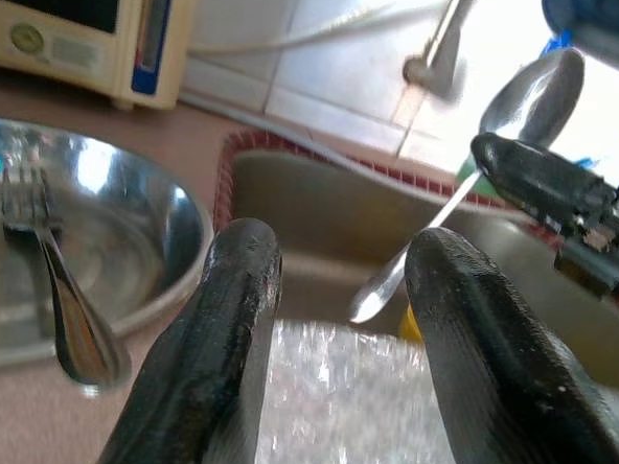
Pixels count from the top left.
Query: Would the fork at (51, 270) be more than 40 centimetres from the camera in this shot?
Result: No.
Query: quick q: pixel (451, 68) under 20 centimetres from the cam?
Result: No.
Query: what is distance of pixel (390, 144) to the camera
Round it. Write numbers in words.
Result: Fifty-eight centimetres.
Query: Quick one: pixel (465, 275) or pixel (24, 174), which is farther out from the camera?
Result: Pixel (24, 174).
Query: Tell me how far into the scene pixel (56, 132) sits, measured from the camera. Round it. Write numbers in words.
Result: Twenty-three centimetres.
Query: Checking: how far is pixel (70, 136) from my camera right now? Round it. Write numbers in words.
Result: Twenty-three centimetres.
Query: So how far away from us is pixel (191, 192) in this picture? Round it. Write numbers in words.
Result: Twenty-three centimetres.
